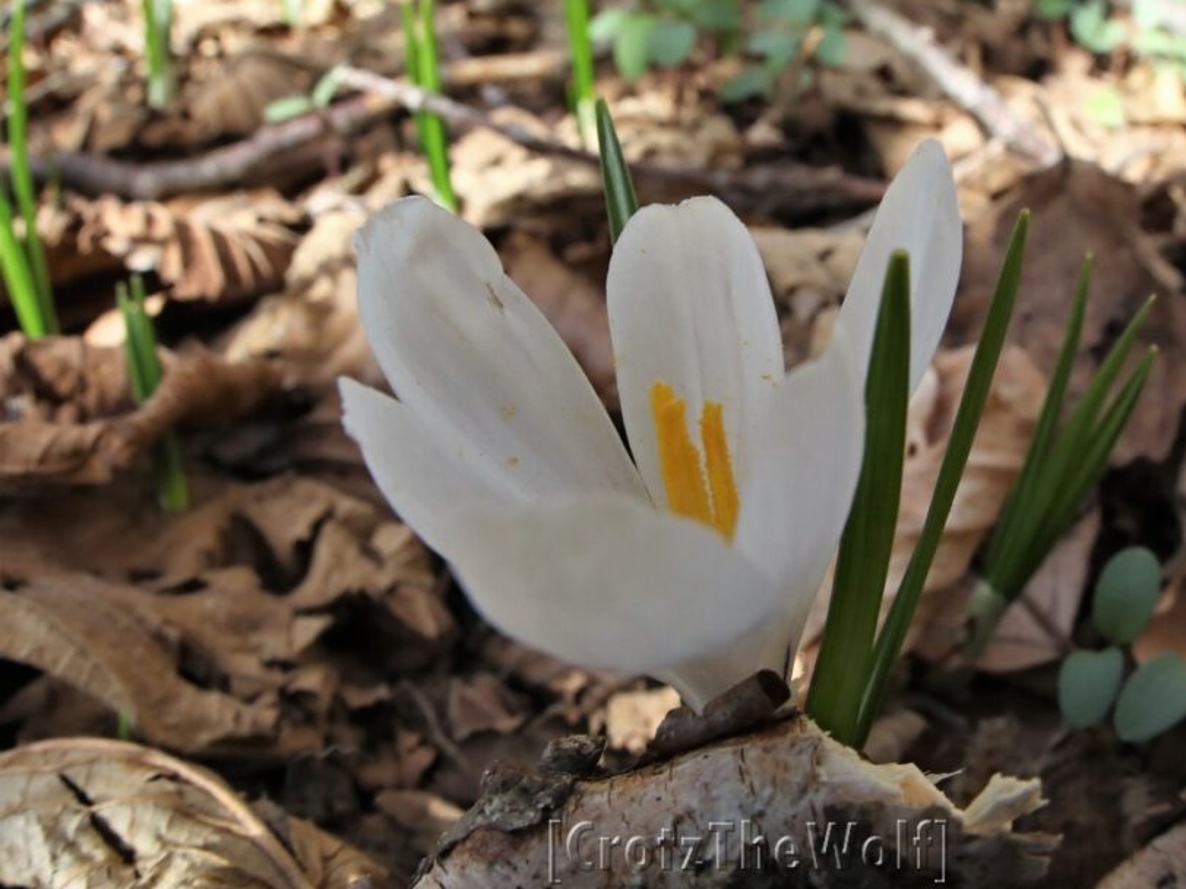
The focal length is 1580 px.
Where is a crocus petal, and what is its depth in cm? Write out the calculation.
Pixel: (594, 576)
Opposite edges: (380, 490), (772, 619)
Size in the image = √((772 - 380)² + (619 - 490)²) = 413 px
True size ≈ 3.4 cm
Distance = focal length · true size / size in the image = 1580 · 3.4 / 413 = 13.0 cm
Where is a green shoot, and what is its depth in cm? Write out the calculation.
Pixel: (943, 484)
Opposite edges: (859, 746), (1024, 211)
Size in the image = √((1024 - 859)² + (746 - 211)²) = 560 px
True size ≈ 5.8 cm
Distance = focal length · true size / size in the image = 1580 · 5.8 / 560 = 16.4 cm
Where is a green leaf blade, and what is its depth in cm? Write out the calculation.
Pixel: (869, 519)
Opposite edges: (832, 734), (905, 255)
Size in the image = √((905 - 832)² + (734 - 255)²) = 485 px
True size ≈ 4.7 cm
Distance = focal length · true size / size in the image = 1580 · 4.7 / 485 = 15.3 cm
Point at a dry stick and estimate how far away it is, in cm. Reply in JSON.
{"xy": [951, 78], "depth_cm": 37.6}
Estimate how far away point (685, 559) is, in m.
0.130
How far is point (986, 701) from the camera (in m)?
0.231
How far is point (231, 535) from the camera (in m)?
0.258
